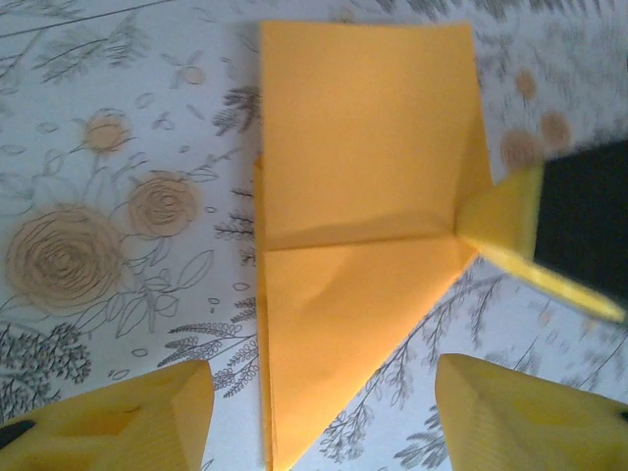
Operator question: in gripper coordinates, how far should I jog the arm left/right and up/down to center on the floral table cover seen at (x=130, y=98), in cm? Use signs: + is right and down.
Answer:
[-8.5, -5.3]
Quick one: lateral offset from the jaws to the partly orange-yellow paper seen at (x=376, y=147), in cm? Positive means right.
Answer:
2.2
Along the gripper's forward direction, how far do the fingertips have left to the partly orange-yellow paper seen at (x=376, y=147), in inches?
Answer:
3.6
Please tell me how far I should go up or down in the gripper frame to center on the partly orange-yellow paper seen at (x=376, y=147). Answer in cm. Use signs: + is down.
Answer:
-3.5
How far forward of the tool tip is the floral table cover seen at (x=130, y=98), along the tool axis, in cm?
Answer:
10.8
